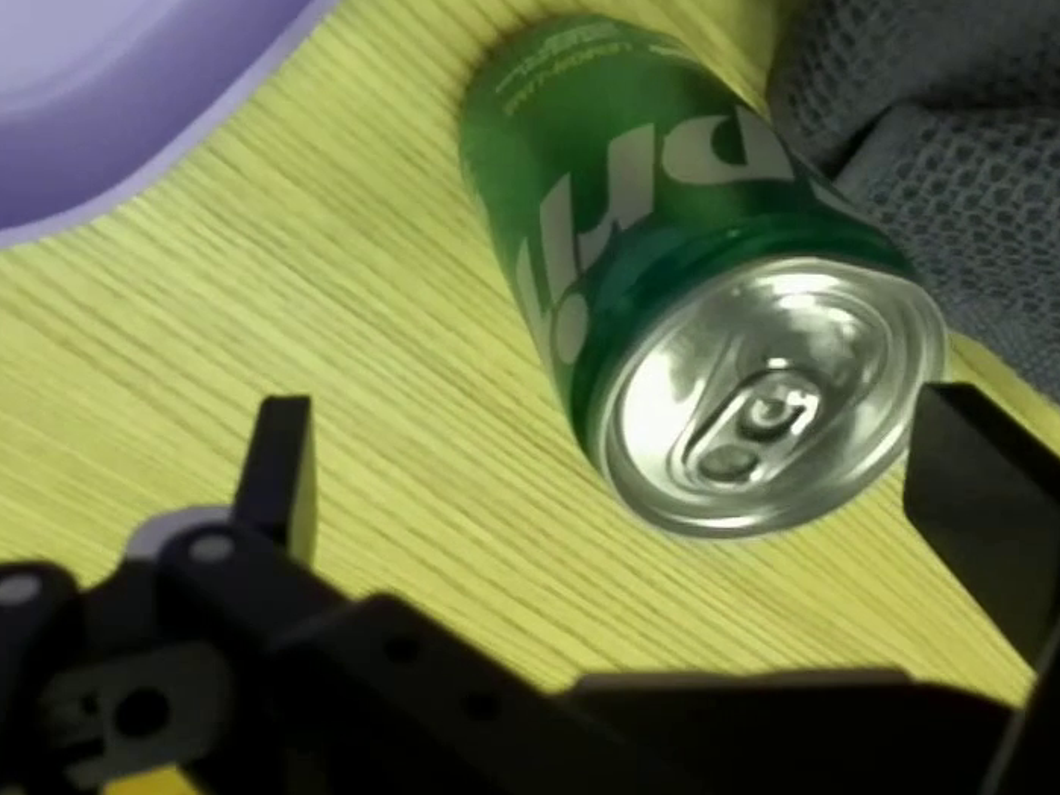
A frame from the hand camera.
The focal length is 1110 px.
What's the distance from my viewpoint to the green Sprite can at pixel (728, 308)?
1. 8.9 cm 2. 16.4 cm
2.
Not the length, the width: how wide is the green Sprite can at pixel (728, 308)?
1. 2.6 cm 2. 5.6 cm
2.
